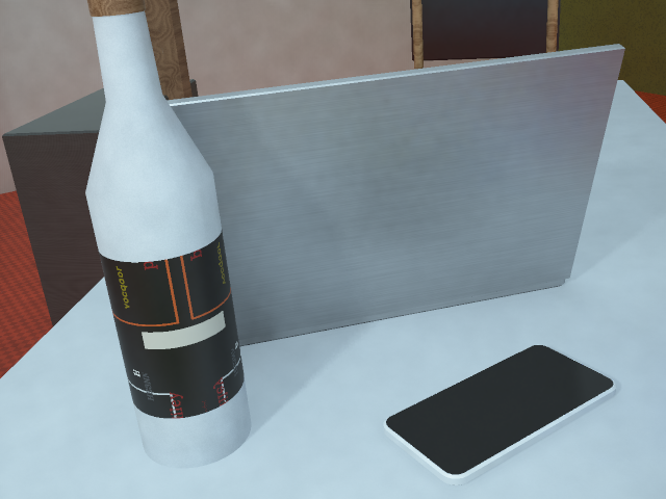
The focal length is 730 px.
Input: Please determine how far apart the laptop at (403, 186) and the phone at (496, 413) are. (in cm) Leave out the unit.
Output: 18.1
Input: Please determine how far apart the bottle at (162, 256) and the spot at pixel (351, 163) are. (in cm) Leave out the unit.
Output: 17.2
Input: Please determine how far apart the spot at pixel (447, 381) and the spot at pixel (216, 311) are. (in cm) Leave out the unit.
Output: 19.4
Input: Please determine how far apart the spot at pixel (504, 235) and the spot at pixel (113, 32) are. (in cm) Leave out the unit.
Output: 36.0
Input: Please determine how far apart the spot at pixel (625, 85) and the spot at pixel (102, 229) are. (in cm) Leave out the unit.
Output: 123.6
